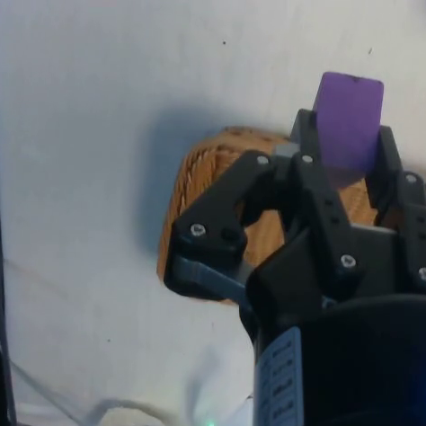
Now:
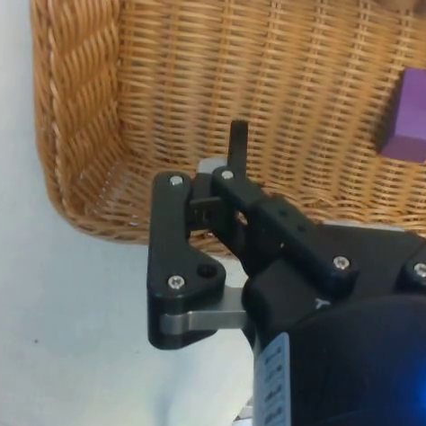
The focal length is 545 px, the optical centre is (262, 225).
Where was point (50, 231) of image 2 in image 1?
[136, 276]
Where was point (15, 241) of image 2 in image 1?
[110, 280]
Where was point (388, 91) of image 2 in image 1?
[376, 217]
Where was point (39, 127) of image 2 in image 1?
[162, 241]
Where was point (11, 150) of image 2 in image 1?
[120, 229]
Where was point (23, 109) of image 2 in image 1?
[135, 207]
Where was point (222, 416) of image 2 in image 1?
[236, 395]
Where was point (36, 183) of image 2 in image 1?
[133, 248]
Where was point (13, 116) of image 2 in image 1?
[126, 211]
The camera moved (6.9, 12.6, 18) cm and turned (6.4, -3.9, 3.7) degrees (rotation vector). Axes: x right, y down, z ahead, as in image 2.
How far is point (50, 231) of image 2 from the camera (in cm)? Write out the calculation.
Same point in image 1: (136, 276)
Lens distortion: small
With the camera's turn undone = (136, 276) rotated by (-6.4, 3.9, -3.7) degrees = (178, 344)
Disparity in x = 178 - 50 = 128 px
Pixels from centre = 178 - 262 = -84 px
Depth = (focal length * move right - pixels from centre * move ahead) / disparity = (545 * 6.9 - (-84) * 18) / 128 = (3760.5 - (-1512)) / 128 = 5272.5 / 128 = 41.2 cm
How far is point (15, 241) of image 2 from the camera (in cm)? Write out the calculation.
Same point in image 1: (110, 280)
Lens distortion: small
With the camera's turn undone = (110, 280) rotated by (-6.4, 3.9, -3.7) degrees = (153, 350)
Disparity in x = 153 - 15 = 138 px
Pixels from centre = 153 - 262 = -109 px
Depth = (focal length * move right - pixels from centre * move ahead) / disparity = (545 * 6.9 - (-109) * 18) / 138 = (3760.5 - (-1962)) / 138 = 5722.5 / 138 = 41.5 cm
